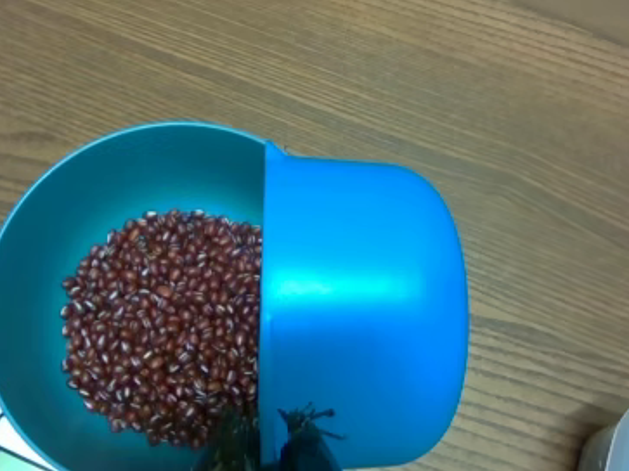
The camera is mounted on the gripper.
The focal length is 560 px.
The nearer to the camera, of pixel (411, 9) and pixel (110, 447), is pixel (110, 447).
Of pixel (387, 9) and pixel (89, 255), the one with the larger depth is pixel (387, 9).
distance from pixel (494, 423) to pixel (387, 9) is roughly 308 mm
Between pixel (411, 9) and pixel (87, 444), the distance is 378 mm.
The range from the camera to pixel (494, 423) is 343 mm.
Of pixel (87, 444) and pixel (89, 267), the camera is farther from pixel (89, 267).
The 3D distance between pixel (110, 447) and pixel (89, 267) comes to 93 mm.
